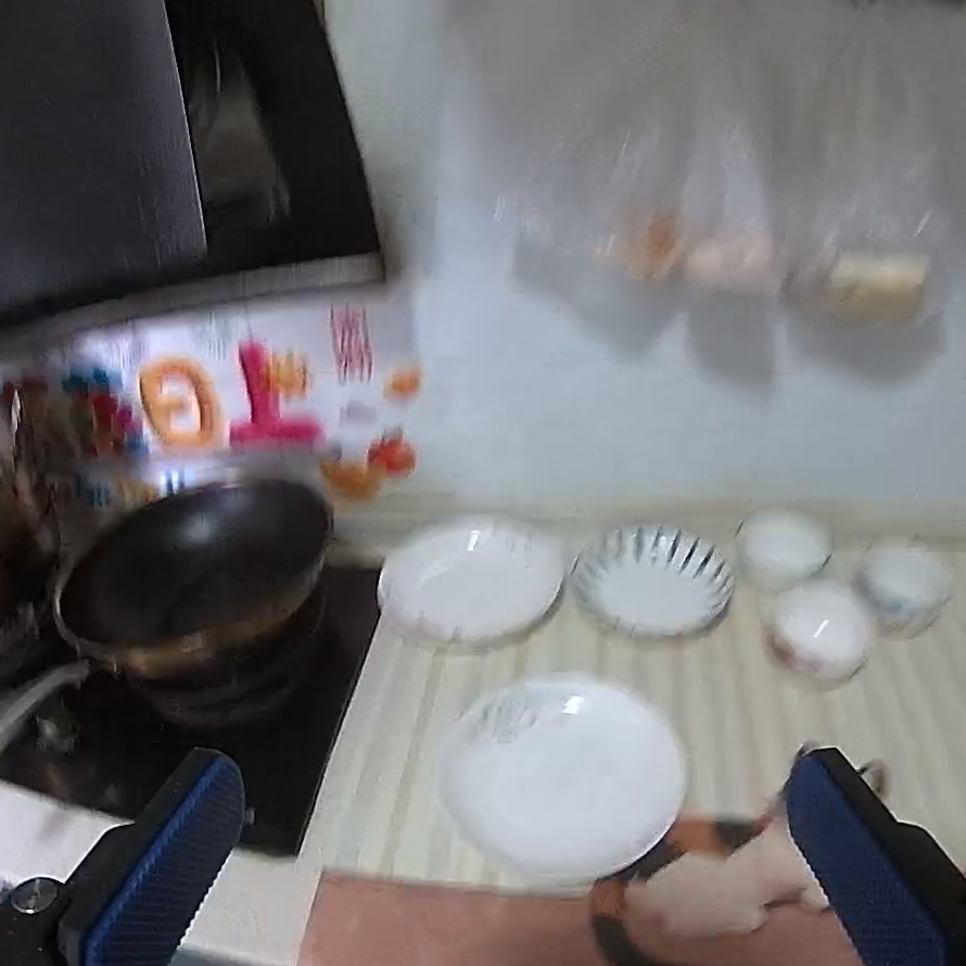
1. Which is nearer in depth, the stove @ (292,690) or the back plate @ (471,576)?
the stove
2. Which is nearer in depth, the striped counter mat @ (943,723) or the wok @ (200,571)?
the striped counter mat
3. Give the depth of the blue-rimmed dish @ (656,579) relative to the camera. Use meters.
0.778 meters
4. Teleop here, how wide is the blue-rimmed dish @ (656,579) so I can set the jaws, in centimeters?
19.4 centimeters
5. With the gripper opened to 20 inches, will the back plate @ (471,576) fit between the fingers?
yes
